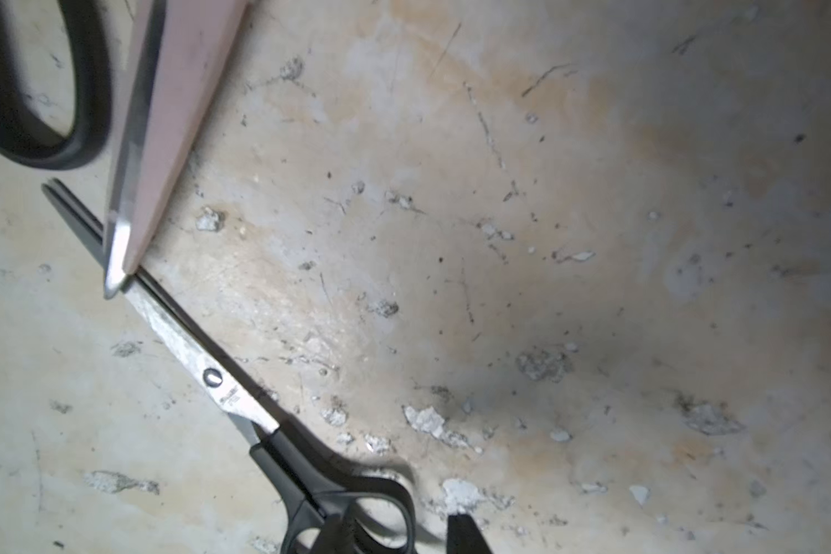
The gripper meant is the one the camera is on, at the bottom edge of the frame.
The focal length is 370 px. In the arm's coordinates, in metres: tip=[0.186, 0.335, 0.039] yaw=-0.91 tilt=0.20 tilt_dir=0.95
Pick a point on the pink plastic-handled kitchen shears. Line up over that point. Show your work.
Pink plastic-handled kitchen shears: pixel (185, 86)
Where the gripper would land: (398, 462)
Offset right in the picture ≈ -0.053 m
Offset up in the picture ≈ 0.102 m
Picture right, in the arm's axes = (cos(yaw), sin(yaw)) = (cos(-0.91), sin(-0.91)) = (0.614, -0.790)
Picture up, in the arm's axes = (-sin(yaw), cos(yaw)) = (0.790, 0.614)
Move = offset right × picture right + offset up × picture up = -0.053 × (0.614, -0.790) + 0.102 × (0.790, 0.614) = (0.048, 0.104) m
Target = tip + move = (0.186, 0.335) + (0.048, 0.104) = (0.234, 0.439) m
Length of the move = √(0.048² + 0.104²) = 0.115 m
Lined up to begin with (within 0.02 m)? 0.115 ≥ 0.02, so no
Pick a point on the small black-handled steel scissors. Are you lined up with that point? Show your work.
Small black-handled steel scissors: pixel (214, 368)
Where the gripper would land: (398, 462)
Offset right in the picture ≈ -0.057 m
Offset up in the picture ≈ 0.031 m
Picture right, in the arm's axes = (cos(yaw), sin(yaw)) = (cos(-0.91), sin(-0.91)) = (0.614, -0.790)
Picture up, in the arm's axes = (-sin(yaw), cos(yaw)) = (0.790, 0.614)
Move = offset right × picture right + offset up × picture up = -0.057 × (0.614, -0.790) + 0.031 × (0.790, 0.614) = (-0.011, 0.064) m
Target = tip + move = (0.186, 0.335) + (-0.011, 0.064) = (0.175, 0.399) m
Length of the move = √((-0.011)² + 0.064²) = 0.065 m
Lined up (within 0.02 m)? 0.065 ≥ 0.02, so no
